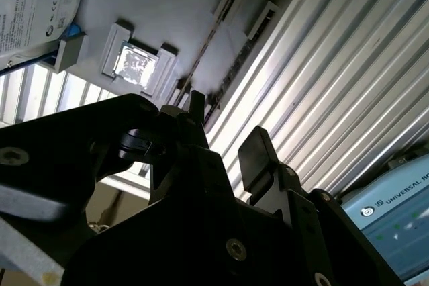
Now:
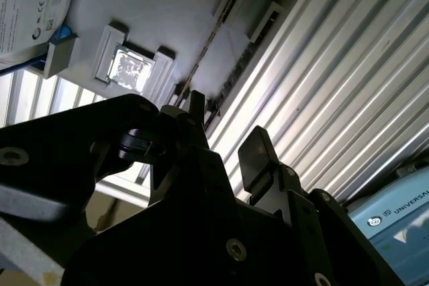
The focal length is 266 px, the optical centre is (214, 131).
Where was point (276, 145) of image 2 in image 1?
[274, 138]
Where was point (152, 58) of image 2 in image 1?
[156, 54]
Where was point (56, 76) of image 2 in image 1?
[64, 72]
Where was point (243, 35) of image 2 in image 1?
[241, 32]
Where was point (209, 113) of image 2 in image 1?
[209, 106]
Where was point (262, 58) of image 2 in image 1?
[259, 55]
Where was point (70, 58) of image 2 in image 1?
[79, 55]
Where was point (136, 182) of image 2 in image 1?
[139, 174]
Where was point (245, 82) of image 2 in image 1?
[243, 78]
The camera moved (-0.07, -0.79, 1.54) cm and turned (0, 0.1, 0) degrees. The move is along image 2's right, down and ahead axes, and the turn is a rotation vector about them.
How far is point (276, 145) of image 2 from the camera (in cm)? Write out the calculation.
Same point in image 1: (274, 138)
Lens distortion: small
Corrected for the turn = (274, 138) rotated by (0, -0.1, 0) degrees = (274, 138)
Shift in y = 138 - 145 = -7 px, too small to triangulate
Depth ~ 31.4 cm
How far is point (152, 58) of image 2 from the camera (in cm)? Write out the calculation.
Same point in image 1: (156, 54)
Lens distortion: small
Corrected for the turn = (156, 54) rotated by (0, -0.1, 0) degrees = (156, 54)
Shift in x = 156 - 152 = 4 px, too small to triangulate
Depth ~ 25.3 cm
